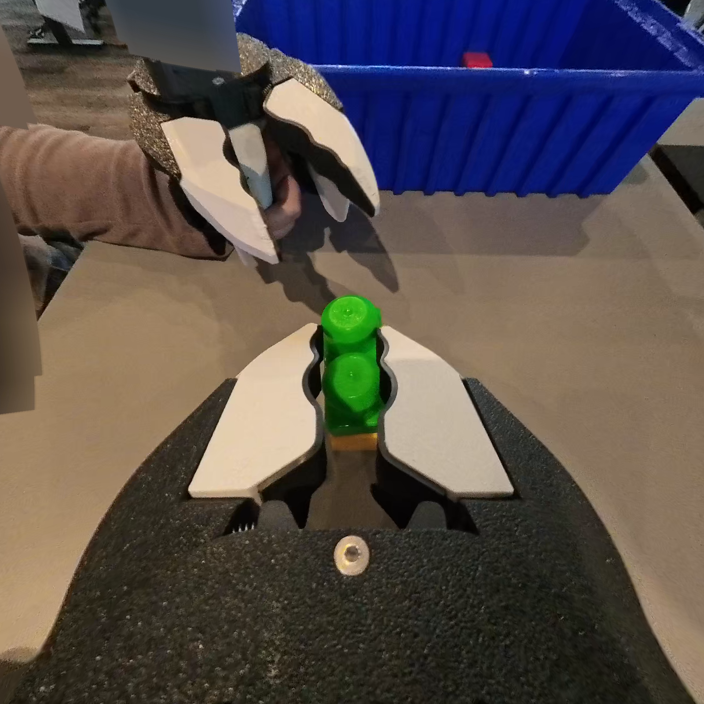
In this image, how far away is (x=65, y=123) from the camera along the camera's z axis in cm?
178.0

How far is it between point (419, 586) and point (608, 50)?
0.521m

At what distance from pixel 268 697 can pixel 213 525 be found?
0.090 feet

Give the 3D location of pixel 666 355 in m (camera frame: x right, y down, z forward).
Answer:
(0.235, 0.003, 0.221)

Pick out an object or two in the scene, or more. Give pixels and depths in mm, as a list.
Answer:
- blue bin (495,125): 250 mm
- green block (352,375): 122 mm

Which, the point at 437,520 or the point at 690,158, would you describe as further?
the point at 690,158

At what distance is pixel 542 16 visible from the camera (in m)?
0.360

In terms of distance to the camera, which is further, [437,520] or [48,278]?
[48,278]

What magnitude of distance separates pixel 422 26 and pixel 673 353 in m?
0.461

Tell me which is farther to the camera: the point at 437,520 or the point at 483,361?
the point at 483,361

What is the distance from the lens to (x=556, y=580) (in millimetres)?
49

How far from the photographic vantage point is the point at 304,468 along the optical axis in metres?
0.068

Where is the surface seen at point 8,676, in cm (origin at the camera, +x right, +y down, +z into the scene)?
(-16.3, 15.4, 14.0)

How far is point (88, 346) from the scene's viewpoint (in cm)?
22.3

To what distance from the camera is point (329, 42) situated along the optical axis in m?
0.382

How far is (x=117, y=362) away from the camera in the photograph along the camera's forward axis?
0.711 feet

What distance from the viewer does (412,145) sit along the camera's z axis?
26.6 centimetres

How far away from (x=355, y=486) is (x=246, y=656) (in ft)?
0.484
